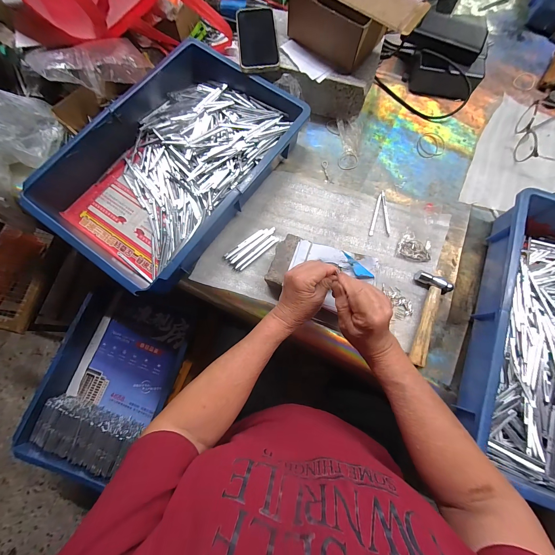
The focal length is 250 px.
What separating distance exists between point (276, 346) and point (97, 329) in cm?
58.2

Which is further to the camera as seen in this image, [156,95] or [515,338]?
[156,95]

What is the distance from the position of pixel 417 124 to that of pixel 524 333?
0.433m

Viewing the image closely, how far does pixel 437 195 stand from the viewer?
0.477m

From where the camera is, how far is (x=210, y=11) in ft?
1.567

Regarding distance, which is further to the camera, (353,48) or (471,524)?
(353,48)

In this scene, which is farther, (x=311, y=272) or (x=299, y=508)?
(x=311, y=272)

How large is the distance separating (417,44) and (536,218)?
39.9 cm

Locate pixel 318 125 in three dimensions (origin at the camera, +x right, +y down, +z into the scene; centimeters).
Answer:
(8.5, -31.7, 51.2)

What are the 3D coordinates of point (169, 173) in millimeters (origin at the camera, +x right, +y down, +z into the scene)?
(-204, -196, 465)

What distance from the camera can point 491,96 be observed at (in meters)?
0.518

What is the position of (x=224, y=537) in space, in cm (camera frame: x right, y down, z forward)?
(-3.5, 17.3, 16.3)

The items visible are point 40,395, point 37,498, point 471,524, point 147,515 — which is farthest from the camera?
point 37,498

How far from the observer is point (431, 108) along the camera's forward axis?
51.7 cm

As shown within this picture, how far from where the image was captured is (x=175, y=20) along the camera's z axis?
503 millimetres

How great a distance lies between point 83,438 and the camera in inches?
21.39

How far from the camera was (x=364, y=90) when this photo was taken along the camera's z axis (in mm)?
450

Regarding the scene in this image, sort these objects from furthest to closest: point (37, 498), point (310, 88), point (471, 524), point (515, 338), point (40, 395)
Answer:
point (37, 498)
point (40, 395)
point (310, 88)
point (515, 338)
point (471, 524)

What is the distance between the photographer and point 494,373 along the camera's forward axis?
0.323 metres

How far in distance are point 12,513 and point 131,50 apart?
1288 millimetres

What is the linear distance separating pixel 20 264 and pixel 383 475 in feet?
4.334

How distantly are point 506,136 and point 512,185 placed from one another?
0.380ft

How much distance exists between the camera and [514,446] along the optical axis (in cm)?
33.9
